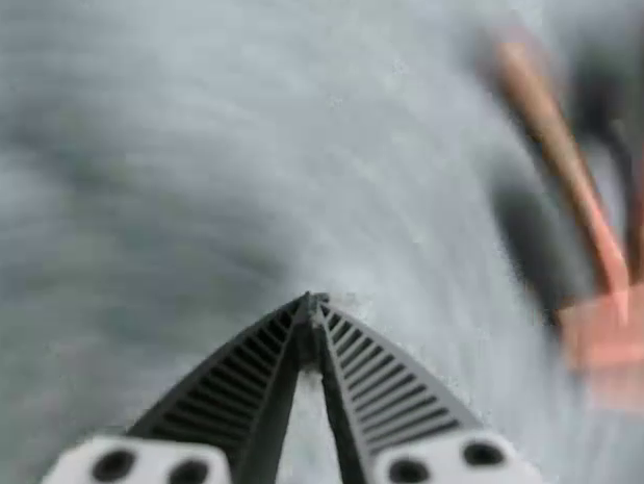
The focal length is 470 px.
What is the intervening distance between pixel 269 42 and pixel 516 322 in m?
0.158

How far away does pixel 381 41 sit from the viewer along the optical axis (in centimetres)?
20.0

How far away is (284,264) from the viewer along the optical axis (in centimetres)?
19.1

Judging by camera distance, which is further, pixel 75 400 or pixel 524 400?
pixel 524 400

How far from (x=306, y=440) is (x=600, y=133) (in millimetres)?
182

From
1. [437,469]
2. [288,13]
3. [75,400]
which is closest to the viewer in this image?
[437,469]

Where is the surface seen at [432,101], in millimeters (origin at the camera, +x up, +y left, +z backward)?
(60, -47, -201)

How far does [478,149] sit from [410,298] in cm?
7.0

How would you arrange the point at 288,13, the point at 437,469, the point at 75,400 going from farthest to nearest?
1. the point at 288,13
2. the point at 75,400
3. the point at 437,469

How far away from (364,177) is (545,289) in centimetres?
9.2

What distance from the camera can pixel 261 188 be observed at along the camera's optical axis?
0.191 metres

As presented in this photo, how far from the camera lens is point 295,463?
18.4 centimetres

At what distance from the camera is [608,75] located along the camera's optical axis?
21.0cm

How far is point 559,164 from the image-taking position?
0.205 m

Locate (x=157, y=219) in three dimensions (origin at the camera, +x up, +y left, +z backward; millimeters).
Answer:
(9, 63, -179)

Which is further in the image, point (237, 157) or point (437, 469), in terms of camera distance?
point (237, 157)

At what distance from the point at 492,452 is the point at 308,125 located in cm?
14.9

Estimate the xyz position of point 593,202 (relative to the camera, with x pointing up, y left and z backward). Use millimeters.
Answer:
(17, -119, -206)

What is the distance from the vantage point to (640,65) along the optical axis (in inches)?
8.34

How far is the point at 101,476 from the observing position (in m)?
0.073

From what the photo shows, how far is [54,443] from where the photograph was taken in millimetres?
171

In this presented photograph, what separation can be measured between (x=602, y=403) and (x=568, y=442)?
0.023 meters

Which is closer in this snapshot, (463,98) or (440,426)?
(440,426)
